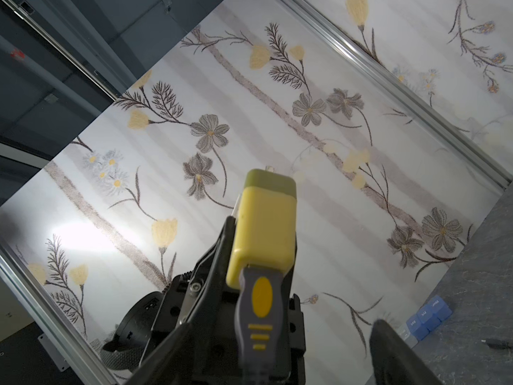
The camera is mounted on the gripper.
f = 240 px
- fingertips to the yellow charger at pixel (267, 216): 4.8 centimetres
